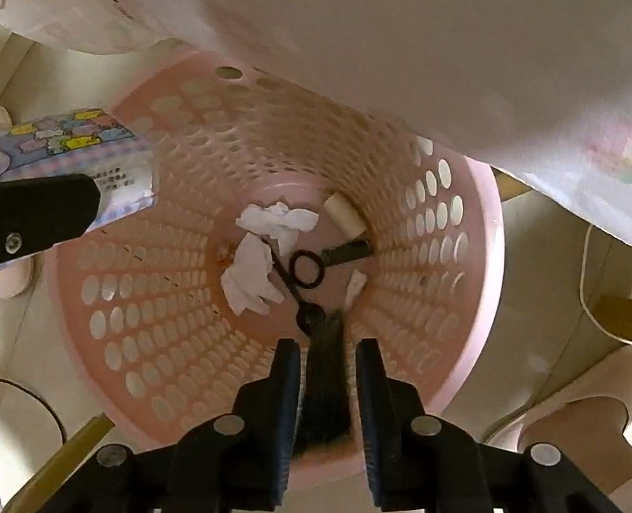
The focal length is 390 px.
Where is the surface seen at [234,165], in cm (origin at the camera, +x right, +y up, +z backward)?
(-7.2, 7.9, -32.9)

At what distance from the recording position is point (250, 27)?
0.105m

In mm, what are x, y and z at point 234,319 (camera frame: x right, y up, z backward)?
(-81, -62, -377)

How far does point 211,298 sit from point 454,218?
0.822 feet

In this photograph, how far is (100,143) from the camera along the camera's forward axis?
108mm

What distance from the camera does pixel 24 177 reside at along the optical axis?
84 mm

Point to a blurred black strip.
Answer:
(324, 392)

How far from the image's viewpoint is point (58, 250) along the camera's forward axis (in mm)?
183

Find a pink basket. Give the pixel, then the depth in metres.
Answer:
(463, 328), 0.180 metres

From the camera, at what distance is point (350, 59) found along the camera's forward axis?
93 mm

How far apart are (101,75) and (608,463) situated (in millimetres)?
706

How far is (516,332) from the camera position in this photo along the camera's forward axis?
38.2 centimetres

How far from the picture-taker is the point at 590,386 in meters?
0.347

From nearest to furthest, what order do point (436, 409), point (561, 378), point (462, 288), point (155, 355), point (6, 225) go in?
1. point (6, 225)
2. point (436, 409)
3. point (462, 288)
4. point (155, 355)
5. point (561, 378)

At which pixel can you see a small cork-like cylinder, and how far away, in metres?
(346, 213), 0.380 metres

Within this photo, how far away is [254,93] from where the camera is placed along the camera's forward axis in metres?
0.235

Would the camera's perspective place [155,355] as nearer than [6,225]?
No

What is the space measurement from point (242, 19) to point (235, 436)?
112 millimetres

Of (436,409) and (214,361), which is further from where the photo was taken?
(214,361)

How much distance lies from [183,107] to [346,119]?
4.21 inches
